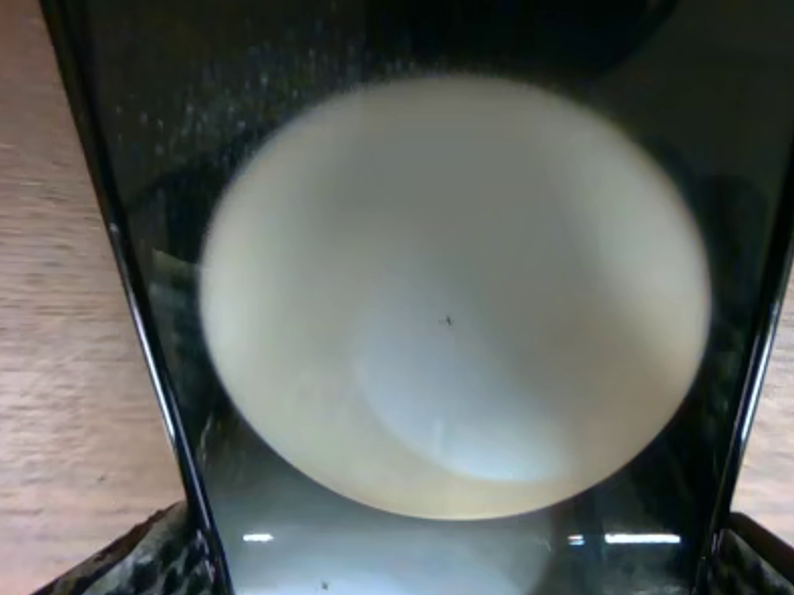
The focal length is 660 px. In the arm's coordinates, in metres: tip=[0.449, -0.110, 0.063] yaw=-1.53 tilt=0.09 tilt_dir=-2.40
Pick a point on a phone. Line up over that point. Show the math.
Phone: at (214, 39)
Where the gripper would land: (465, 543)
Gap right in the image ≈ -0.025 m
Gap up in the image ≈ 0.068 m
Image right, in the arm's axes = (cos(yaw), sin(yaw)) = (cos(-1.53), sin(-1.53)) = (0.041, -0.999)
Image up, in the arm's axes = (-sin(yaw), cos(yaw)) = (0.999, 0.041)
Move = gap right × image right + gap up × image up = -0.025 × (0.041, -0.999) + 0.068 × (0.999, 0.041) = (0.067, 0.028) m
New position = tip + move = (0.449, -0.110) + (0.067, 0.028) = (0.516, -0.082) m
Distance to move = √(0.067² + 0.028²) = 0.073 m
Already lined up (within 0.02 m)? 0.073 ≥ 0.02, so no
